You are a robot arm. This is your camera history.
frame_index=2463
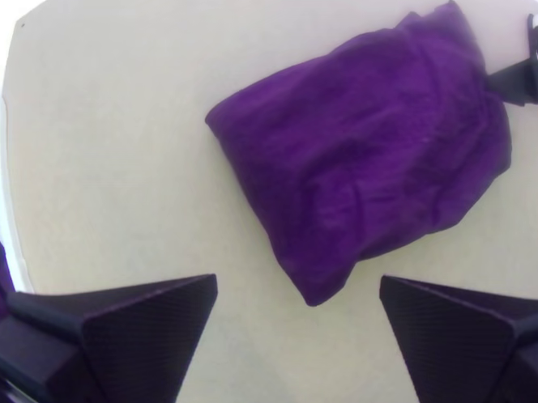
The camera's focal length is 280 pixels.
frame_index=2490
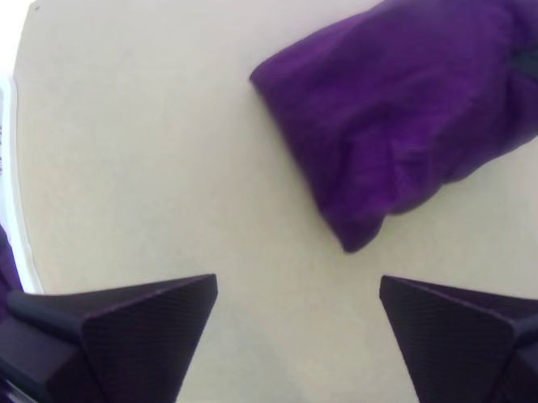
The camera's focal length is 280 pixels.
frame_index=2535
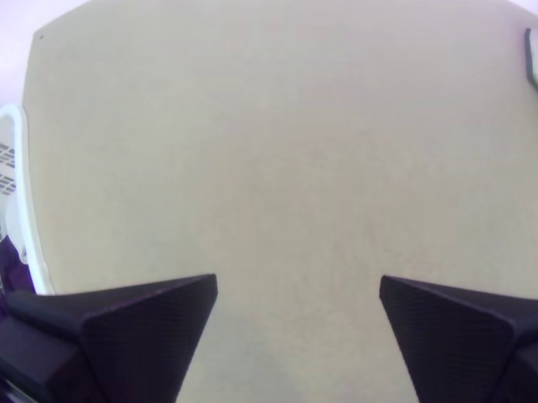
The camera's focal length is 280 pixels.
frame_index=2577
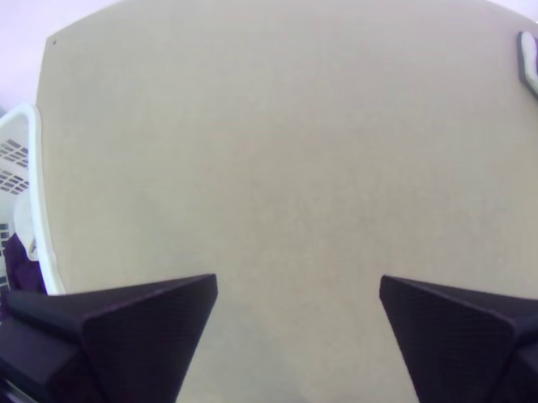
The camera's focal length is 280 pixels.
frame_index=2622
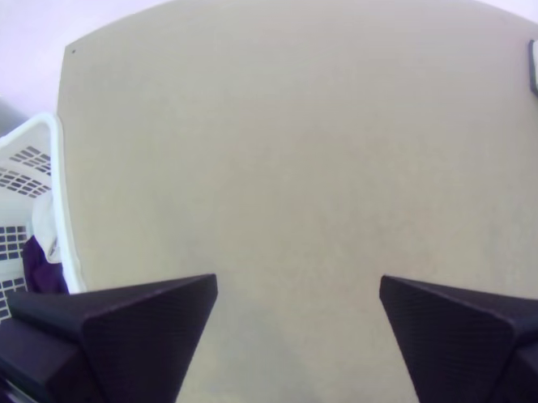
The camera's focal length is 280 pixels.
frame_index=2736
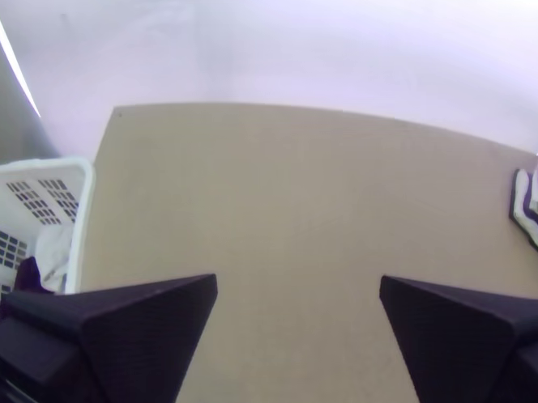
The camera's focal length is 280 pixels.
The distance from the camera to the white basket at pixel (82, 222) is thirty-seven centimetres.
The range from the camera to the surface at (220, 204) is forty-two centimetres.
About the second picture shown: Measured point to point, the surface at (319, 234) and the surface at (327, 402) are twenty-one centimetres apart.
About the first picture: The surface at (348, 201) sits twenty-one centimetres from the camera.
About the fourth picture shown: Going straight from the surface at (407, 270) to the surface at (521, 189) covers twenty-nine centimetres.
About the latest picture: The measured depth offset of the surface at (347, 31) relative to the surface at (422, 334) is forty centimetres.
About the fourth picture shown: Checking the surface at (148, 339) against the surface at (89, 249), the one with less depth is the surface at (148, 339).
